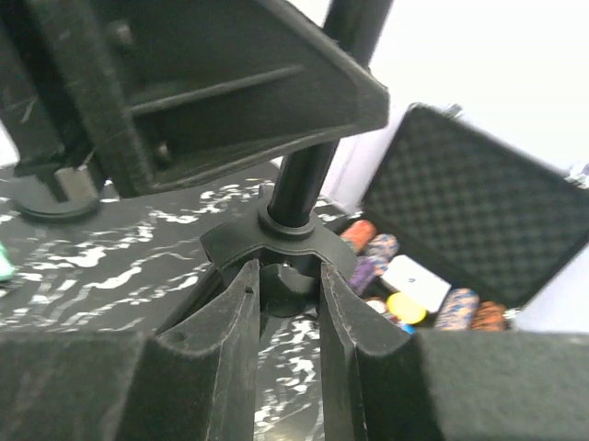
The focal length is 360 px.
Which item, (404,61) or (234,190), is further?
(234,190)

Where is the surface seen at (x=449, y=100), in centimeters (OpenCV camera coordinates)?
(22.8, -18.3, 52.9)

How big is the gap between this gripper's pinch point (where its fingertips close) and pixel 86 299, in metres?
0.37

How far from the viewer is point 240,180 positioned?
68.2 centimetres

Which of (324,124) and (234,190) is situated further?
(234,190)

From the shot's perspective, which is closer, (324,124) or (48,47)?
(48,47)

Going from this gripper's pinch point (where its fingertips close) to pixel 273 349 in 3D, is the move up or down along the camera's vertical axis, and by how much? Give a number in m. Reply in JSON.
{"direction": "down", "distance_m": 0.131}

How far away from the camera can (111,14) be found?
78mm

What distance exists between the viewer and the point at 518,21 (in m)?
0.45

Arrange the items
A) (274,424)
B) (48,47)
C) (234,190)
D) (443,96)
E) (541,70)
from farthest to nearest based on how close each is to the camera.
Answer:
(234,190), (443,96), (541,70), (274,424), (48,47)

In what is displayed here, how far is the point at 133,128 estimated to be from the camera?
8.7 centimetres

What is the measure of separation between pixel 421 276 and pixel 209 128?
1.733 ft

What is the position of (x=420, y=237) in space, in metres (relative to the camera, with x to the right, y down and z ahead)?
(0.209, 0.022, 0.603)

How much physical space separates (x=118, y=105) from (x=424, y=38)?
55.1 centimetres

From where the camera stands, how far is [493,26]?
0.47 meters

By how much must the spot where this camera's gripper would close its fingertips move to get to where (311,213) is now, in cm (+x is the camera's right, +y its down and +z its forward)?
(0.9, -2.5, 1.6)

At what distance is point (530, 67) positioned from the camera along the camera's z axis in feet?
1.51

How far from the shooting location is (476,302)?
1.760 feet

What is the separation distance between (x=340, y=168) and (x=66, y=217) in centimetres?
45.0

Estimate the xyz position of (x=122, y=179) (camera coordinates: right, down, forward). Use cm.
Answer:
(-4.4, -1.2, 9.3)

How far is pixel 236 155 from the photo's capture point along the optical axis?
107 mm

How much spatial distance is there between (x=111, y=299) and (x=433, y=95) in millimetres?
525

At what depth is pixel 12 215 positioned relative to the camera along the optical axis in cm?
47.8

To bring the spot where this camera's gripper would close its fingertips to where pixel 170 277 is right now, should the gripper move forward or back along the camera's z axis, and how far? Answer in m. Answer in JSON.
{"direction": "forward", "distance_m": 0.325}

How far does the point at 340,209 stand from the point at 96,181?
63.1 centimetres

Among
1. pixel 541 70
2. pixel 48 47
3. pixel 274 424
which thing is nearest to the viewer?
pixel 48 47

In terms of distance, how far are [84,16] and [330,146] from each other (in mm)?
84
